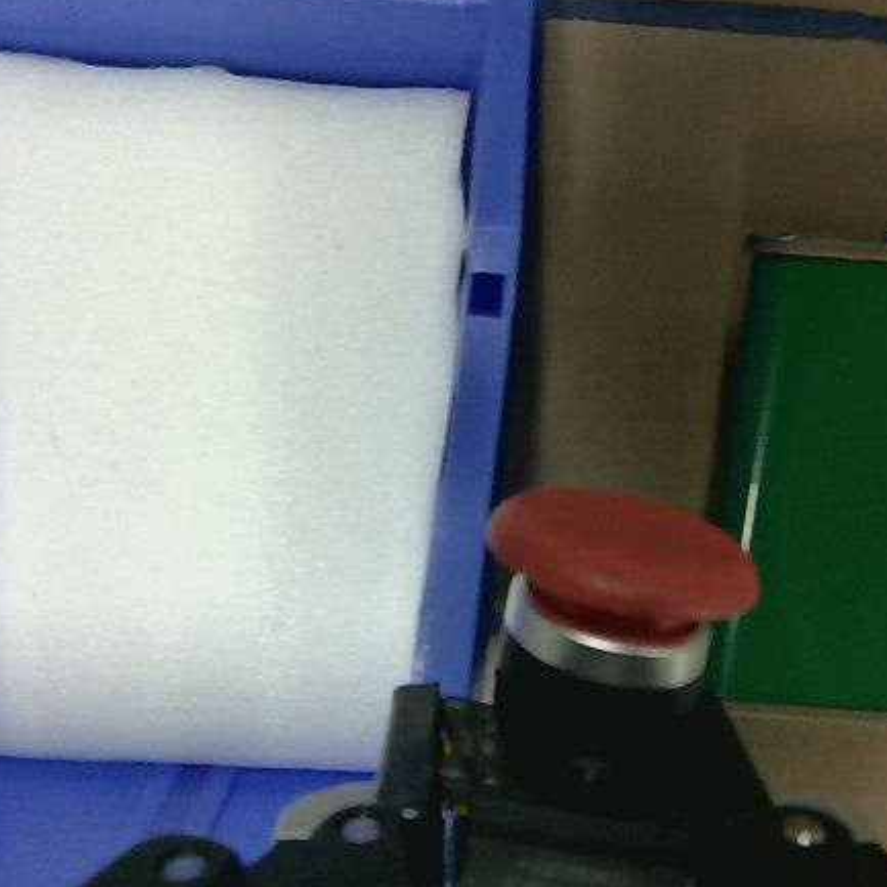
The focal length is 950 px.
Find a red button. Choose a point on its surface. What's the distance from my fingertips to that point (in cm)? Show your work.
Where the fingertips would meet: at (570, 743), depth ≈ 16.0 cm
Red button: at (625, 564), depth ≈ 14.1 cm
Ahead = object depth - fingertip depth = 14.1 - 16.0 = -1.9 cm
Right of the fingertips ≈ 0.7 cm
Down from the fingertips ≈ -3.4 cm
Total distance = √(ahead² + right² + down²) = √((-1.9)² + 0.7² + (-3.4)²) = 4.0 cm
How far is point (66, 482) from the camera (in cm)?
35.3
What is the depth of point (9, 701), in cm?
37.0
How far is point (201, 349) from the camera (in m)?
0.342
